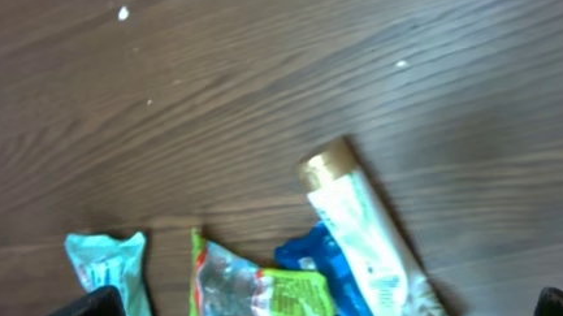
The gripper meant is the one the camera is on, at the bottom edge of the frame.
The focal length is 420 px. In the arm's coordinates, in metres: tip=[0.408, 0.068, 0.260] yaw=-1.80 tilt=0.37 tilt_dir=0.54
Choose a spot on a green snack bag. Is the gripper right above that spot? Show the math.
Green snack bag: pixel (261, 308)
Where the gripper would land: (412, 146)
Offset right in the image ≈ -0.120 m
Offset up in the image ≈ -0.144 m
Image right, in the arm's axes = (cos(yaw), sin(yaw)) = (cos(-1.80), sin(-1.80)) = (-0.227, -0.974)
Image up, in the arm's axes = (-sin(yaw), cos(yaw)) = (0.974, -0.227)
Move = offset right · image right + offset up · image up = -0.120 · (-0.227, -0.974) + (-0.144) · (0.974, -0.227) = (-0.113, 0.150) m
Target = tip + move = (0.408, 0.068) + (-0.113, 0.150) = (0.295, 0.218) m
Distance to move = √((-0.113)² + 0.150²) = 0.188 m
Lined up (within 0.02 m)? 0.188 ≥ 0.02, so no
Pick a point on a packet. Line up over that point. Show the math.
Packet: pixel (105, 259)
Where the gripper would land: (412, 146)
Offset right in the image ≈ -0.293 m
Offset up in the image ≈ -0.124 m
Image right, in the arm's axes = (cos(yaw), sin(yaw)) = (cos(-1.80), sin(-1.80)) = (-0.227, -0.974)
Image up, in the arm's axes = (-sin(yaw), cos(yaw)) = (0.974, -0.227)
Move = offset right · image right + offset up · image up = -0.293 · (-0.227, -0.974) + (-0.124) · (0.974, -0.227) = (-0.054, 0.314) m
Target = tip + move = (0.408, 0.068) + (-0.054, 0.314) = (0.354, 0.382) m
Distance to move = √((-0.054)² + 0.314²) = 0.319 m
Lined up before the move (within 0.02 m)? 0.319 ≥ 0.02, so no
